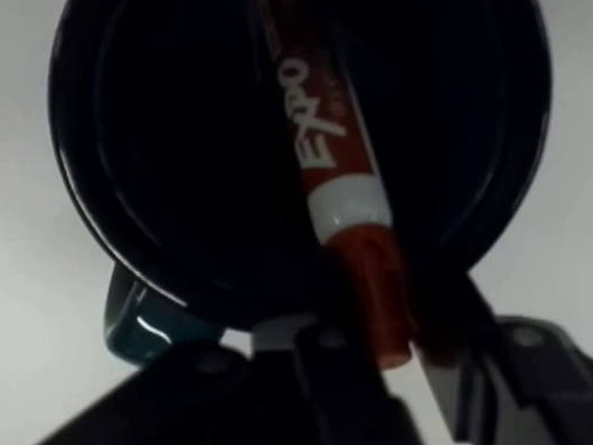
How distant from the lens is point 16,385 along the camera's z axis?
28.4 centimetres

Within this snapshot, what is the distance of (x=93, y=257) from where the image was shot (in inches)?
10.69

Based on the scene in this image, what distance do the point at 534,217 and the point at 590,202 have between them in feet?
0.06

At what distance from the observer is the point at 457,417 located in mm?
143

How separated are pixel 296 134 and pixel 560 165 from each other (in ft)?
0.46

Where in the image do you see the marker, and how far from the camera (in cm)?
(319, 113), 17.2 cm

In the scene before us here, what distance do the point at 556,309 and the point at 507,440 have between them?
198 millimetres

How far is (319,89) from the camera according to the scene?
0.571 feet

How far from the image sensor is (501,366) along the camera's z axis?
12.4 cm

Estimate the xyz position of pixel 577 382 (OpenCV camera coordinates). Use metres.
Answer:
(0.038, 0.022, 0.119)

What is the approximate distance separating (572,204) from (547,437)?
203 millimetres

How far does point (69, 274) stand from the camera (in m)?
0.27

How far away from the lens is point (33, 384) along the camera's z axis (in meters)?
0.28

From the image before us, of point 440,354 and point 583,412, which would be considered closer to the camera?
point 583,412

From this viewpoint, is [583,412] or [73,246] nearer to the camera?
[583,412]

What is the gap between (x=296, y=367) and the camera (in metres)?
0.12

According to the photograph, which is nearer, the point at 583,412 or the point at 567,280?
the point at 583,412

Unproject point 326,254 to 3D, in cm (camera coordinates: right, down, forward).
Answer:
(0.6, 0.6, 16.4)
